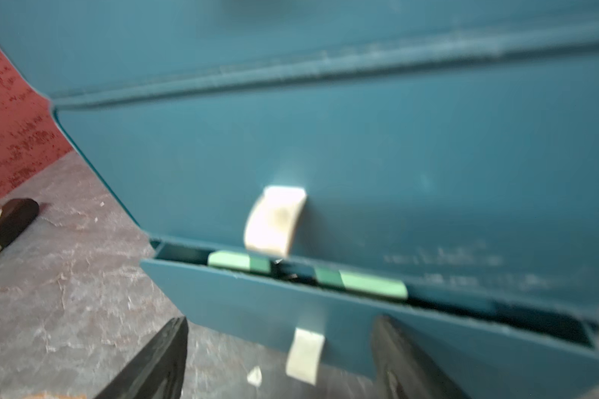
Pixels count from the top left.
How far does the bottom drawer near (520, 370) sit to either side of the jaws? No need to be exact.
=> Right by 3in.
